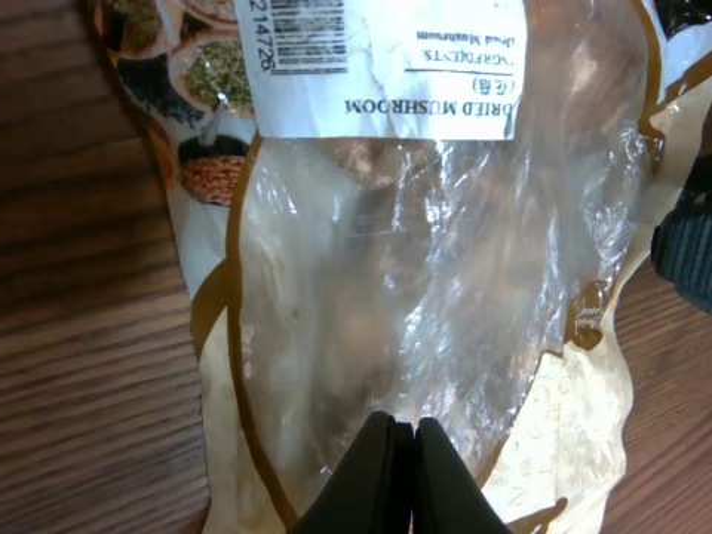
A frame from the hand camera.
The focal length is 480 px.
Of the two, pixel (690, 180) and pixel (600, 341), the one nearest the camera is pixel (690, 180).
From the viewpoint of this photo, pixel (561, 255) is 5.7 inches away.
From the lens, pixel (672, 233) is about 3.9 inches away.
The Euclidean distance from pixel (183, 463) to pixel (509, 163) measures 4.6 inches.
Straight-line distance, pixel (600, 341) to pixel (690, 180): 2.4 inches.
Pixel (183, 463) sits 5.1 inches from the camera.
